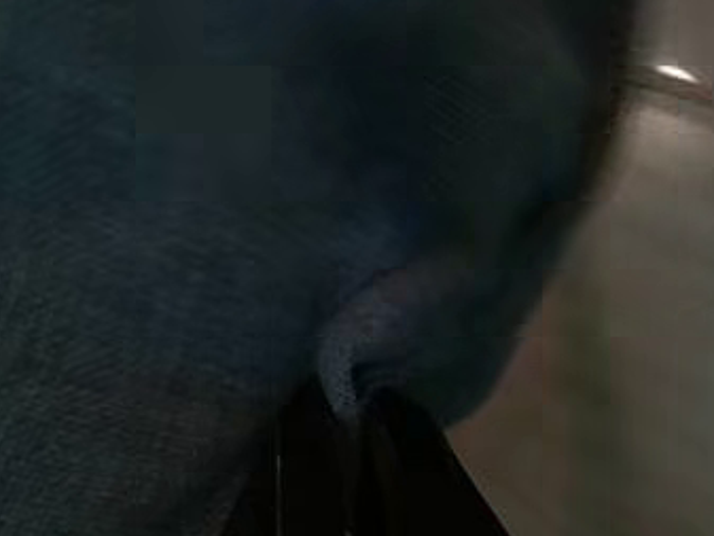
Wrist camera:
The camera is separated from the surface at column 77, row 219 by 90 mm.
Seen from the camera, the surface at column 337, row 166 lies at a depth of 105 mm.
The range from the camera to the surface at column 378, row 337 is 101 mm.
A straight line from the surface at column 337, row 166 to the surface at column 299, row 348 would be 23 mm long.
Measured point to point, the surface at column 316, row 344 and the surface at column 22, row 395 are 34 mm apart.
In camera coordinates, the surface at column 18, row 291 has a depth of 85 mm.
